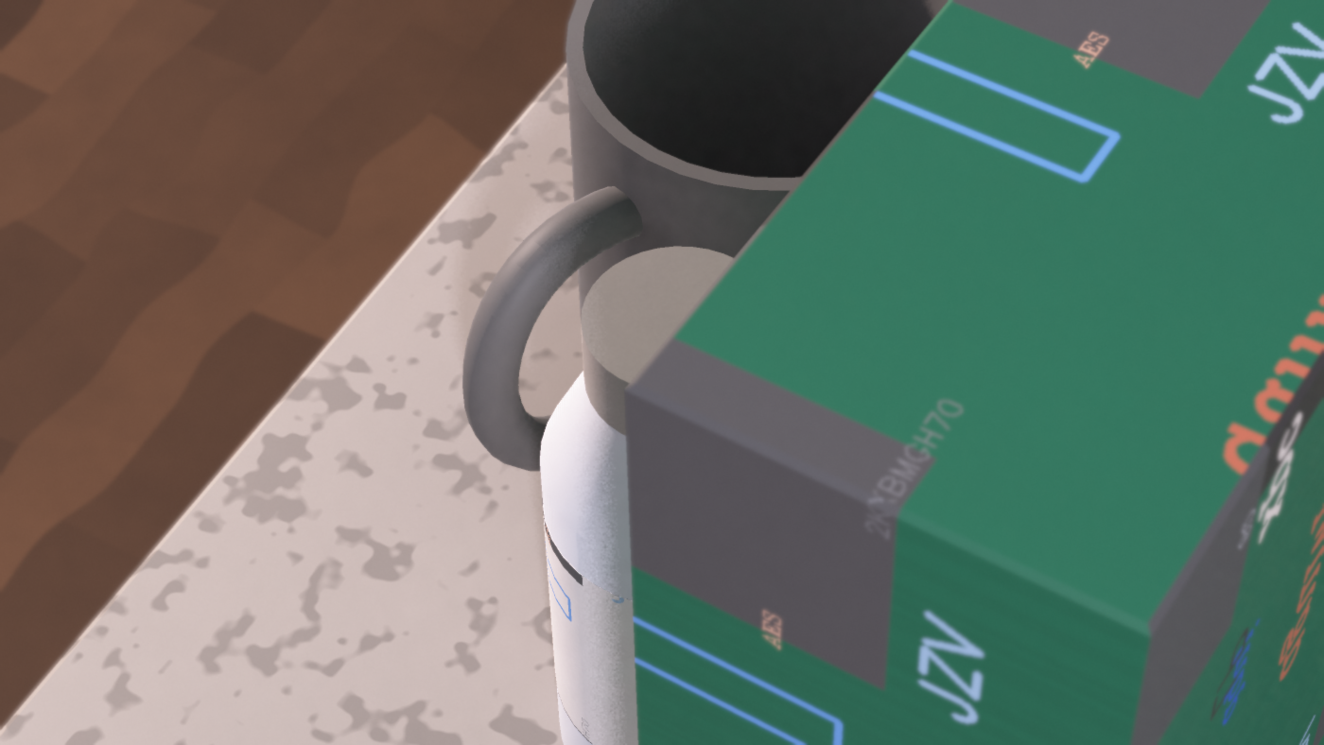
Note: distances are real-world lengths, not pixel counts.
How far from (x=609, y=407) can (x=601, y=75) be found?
10.9 centimetres

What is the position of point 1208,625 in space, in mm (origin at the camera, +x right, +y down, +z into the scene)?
(56, 26, 299)

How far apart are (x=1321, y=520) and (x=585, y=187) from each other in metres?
0.208

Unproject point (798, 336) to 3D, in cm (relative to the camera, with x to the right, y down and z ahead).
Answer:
(1.4, -0.4, 29.8)

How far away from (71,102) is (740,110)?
4.773ft

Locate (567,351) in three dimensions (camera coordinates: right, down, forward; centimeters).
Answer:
(-1.9, -0.4, 58.1)

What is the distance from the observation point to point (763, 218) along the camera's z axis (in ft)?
1.612

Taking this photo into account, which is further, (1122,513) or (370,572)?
(370,572)

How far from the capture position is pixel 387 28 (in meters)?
2.001

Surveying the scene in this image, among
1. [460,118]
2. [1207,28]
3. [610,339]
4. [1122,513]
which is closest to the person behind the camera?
[1122,513]

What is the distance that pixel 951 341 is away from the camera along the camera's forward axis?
298 mm

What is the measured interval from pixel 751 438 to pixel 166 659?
26.7 cm

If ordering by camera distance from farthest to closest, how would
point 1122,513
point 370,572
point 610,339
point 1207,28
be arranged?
point 370,572 → point 610,339 → point 1207,28 → point 1122,513

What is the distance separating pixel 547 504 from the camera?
46.6 cm

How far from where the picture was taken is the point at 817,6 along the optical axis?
54.8 cm

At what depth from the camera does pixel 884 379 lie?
294 millimetres

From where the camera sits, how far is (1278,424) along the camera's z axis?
290 mm

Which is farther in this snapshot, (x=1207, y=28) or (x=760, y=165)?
(x=760, y=165)

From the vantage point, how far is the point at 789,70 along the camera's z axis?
0.562 metres

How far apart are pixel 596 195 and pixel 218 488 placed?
0.107 m

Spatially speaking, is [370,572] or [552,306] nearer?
[370,572]

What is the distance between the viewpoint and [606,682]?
483 millimetres

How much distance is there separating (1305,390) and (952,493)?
0.039 m
